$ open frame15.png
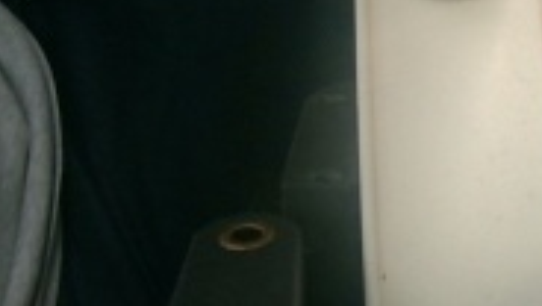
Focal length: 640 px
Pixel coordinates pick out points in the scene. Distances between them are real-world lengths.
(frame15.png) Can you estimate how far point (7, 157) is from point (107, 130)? It comes to 0.05 m.
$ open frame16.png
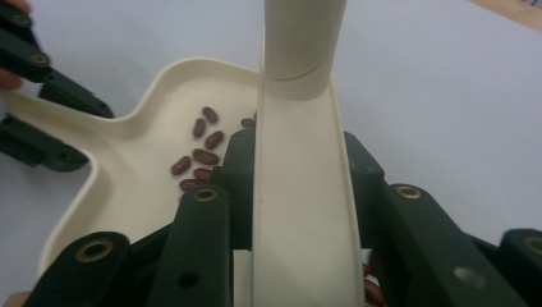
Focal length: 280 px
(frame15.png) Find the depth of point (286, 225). Approximately 0.08 m.
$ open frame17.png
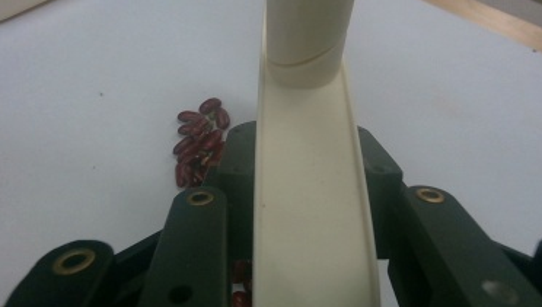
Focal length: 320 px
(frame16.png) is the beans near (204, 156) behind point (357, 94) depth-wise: No
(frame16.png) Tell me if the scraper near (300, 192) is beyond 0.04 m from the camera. Yes
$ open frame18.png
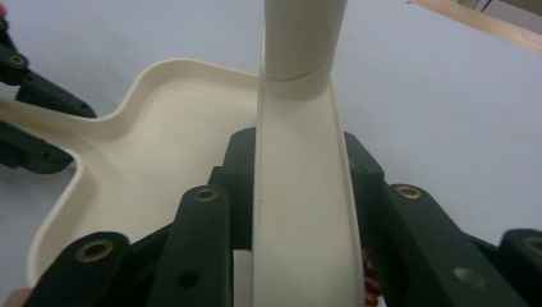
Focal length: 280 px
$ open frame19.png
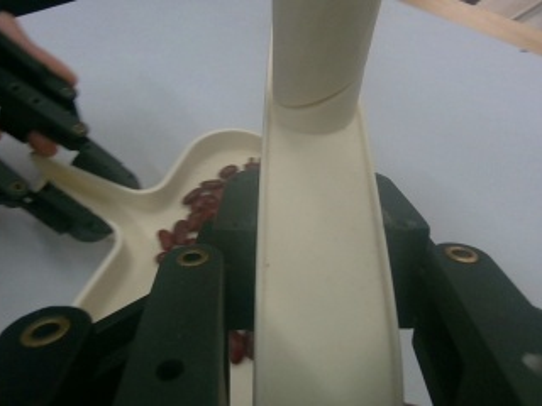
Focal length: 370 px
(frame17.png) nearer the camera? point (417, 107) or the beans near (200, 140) The beans near (200, 140), I think.
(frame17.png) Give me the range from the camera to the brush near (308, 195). I'd estimate 0.07 m.
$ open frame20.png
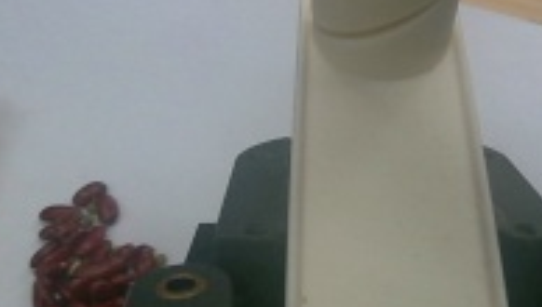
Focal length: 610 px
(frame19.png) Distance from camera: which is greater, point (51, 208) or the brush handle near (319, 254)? It would be point (51, 208).
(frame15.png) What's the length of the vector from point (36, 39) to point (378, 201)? 0.32 m
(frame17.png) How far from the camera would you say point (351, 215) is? Estimated at 0.07 m.
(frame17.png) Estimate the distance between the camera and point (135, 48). Approximately 0.23 m.
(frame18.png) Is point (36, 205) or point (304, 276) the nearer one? Closer: point (304, 276)
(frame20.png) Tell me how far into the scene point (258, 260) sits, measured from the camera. It's 0.08 m away.
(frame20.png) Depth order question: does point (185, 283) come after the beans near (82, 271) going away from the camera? No
